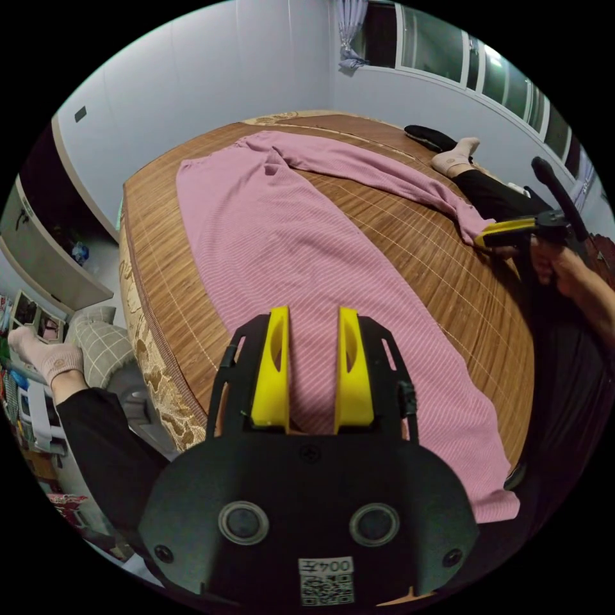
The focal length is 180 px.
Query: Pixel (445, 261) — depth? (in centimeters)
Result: Looks like 23.5 cm.
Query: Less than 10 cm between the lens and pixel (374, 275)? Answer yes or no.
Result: No
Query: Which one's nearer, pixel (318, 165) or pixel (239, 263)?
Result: Pixel (239, 263) sits closer.
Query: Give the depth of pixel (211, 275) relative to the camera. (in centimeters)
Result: About 21.4 cm.
